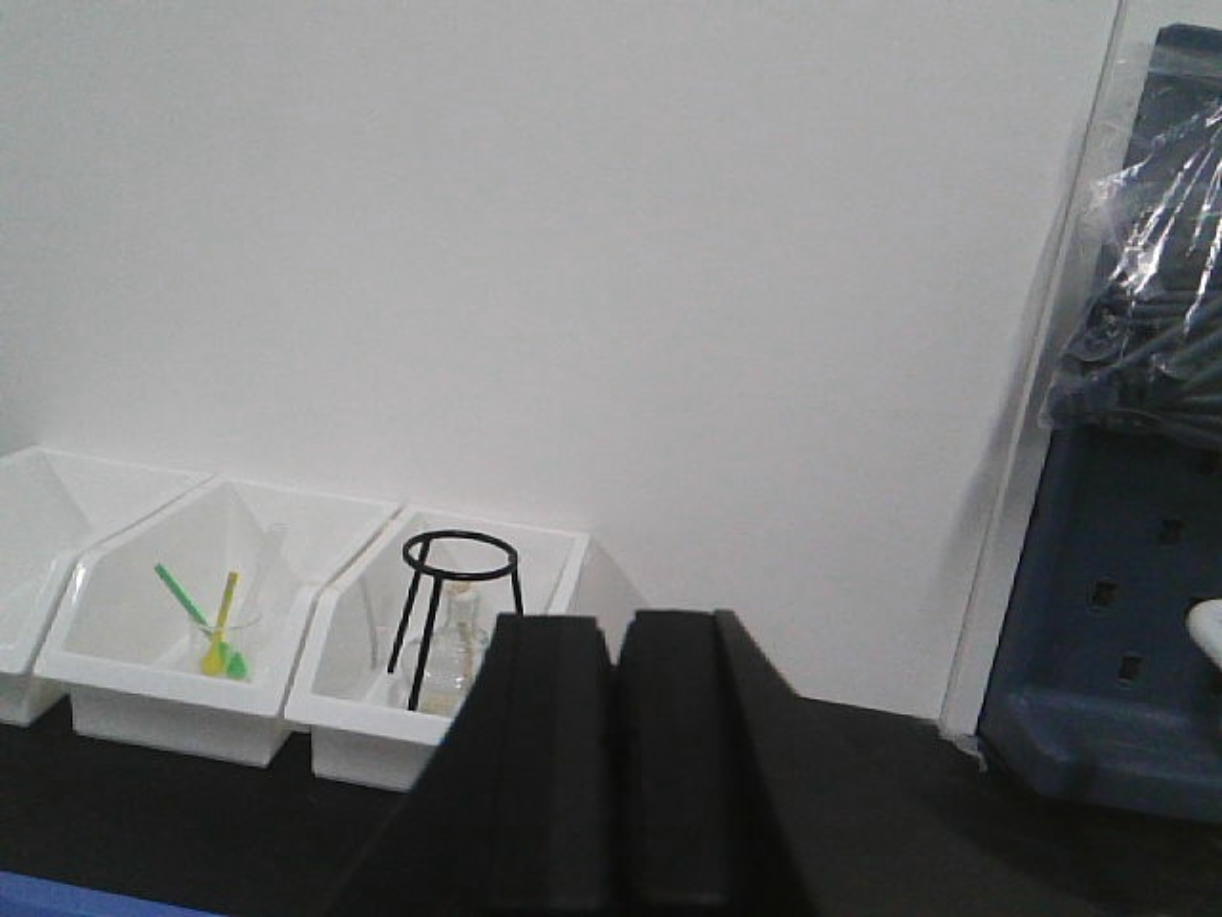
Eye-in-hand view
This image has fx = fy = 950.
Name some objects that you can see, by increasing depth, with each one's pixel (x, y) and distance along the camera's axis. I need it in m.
- clear plastic bag: [1142, 354]; 0.624 m
- white plastic bin: [342, 692]; 0.643 m
- white plastic bin: [126, 654]; 0.655 m
- clear glass bottle: [457, 648]; 0.662 m
- yellow plastic spoon: [212, 661]; 0.675 m
- blue plastic object: [1100, 690]; 0.751 m

